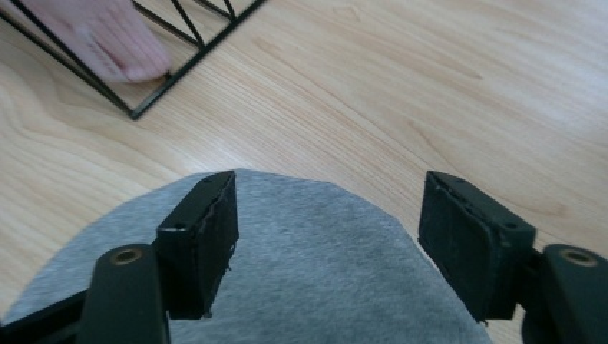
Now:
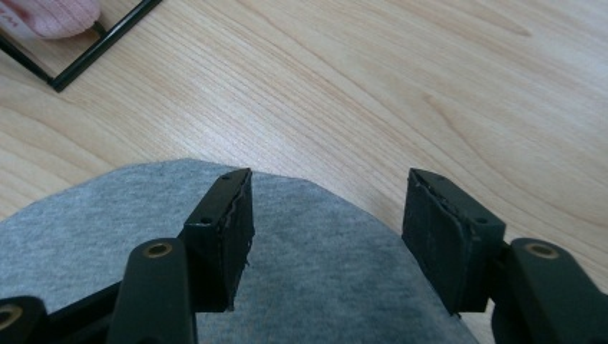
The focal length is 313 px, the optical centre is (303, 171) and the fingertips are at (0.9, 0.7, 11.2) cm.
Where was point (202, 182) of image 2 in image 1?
[253, 185]
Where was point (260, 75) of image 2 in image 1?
[288, 107]
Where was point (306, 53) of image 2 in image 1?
[321, 91]
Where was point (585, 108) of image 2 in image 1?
[522, 130]
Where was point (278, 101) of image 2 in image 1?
[303, 126]
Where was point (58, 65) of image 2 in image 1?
[132, 100]
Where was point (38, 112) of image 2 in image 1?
[120, 136]
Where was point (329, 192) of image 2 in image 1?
[346, 191]
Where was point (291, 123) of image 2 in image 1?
[313, 142]
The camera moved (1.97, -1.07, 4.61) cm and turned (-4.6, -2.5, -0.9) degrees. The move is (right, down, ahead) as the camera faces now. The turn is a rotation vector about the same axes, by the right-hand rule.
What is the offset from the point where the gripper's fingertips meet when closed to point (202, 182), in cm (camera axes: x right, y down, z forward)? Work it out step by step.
Match in image 1: (253, 185)
Lens distortion: small
Corrected for the turn = (253, 185) rotated by (4.6, 2.5, 0.9) degrees = (267, 159)
Shift in x = 267 - 202 = 65 px
Pixels from centre = 267 - 303 = -36 px
Depth = (focal length * move right - pixels from centre * move ahead) / shift = (313 * 1.97 - (-36) * 4.61) / 65 = (616.61 - (-165.96)) / 65 = 782.57 / 65 = 12.0 cm
Right of the camera = (x - centre x) * depth / focal length = (202 - 303) * 12.0 / 313 = -3.9 cm
Down from the camera = (y - centre y) * depth / focal length = (182 - 171) * 12.0 / 313 = 0.4 cm
Offset = (right, down, depth) - fingertips = (-3.9, 0.4, 12.0) - (0.9, 0.7, 11.2) = (-4.8, -0.3, 0.8) cm
Between the fingers? maybe
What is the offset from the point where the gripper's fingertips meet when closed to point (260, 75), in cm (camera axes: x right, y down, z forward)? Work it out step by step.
Match in image 1: (288, 107)
Lens distortion: small
Corrected for the turn = (288, 107) rotated by (4.6, 2.5, 0.9) degrees = (303, 80)
Shift in x = 303 - 260 = 43 px
Pixels from centre = 303 - 303 = 0 px
Depth = (focal length * move right - pixels from centre * move ahead) / shift = (313 * 1.97 - 0 * 4.61) / 43 = (616.61 - 0) / 43 = 616.61 / 43 = 14.3 cm
Right of the camera = (x - centre x) * depth / focal length = (260 - 303) * 14.3 / 313 = -2.0 cm
Down from the camera = (y - centre y) * depth / focal length = (75 - 171) * 14.3 / 313 = -4.4 cm
Offset = (right, down, depth) - fingertips = (-2.0, -4.4, 14.3) - (0.9, 0.7, 11.2) = (-2.9, -5.1, 3.1) cm
Between the fingers? no
